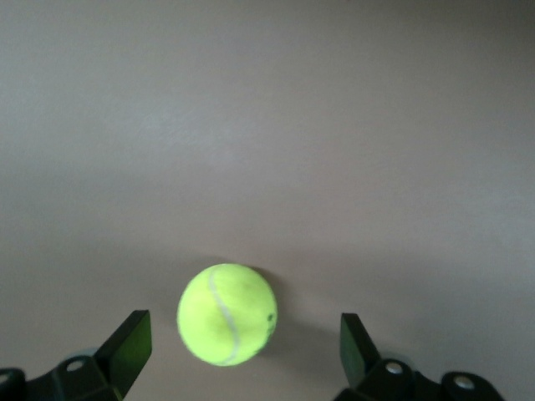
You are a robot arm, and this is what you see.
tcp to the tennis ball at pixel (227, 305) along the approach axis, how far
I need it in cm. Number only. 2.9
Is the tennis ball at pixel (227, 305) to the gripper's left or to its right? left
